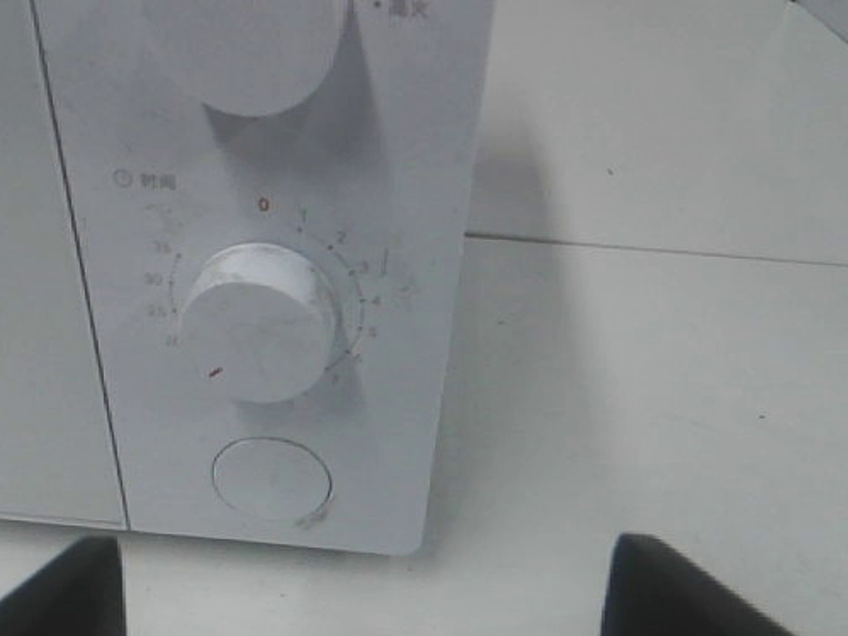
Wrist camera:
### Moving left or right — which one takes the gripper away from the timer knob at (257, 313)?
Right

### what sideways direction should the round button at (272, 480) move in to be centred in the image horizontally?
Right

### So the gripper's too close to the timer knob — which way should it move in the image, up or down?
Down

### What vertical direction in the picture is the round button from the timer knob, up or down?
Down

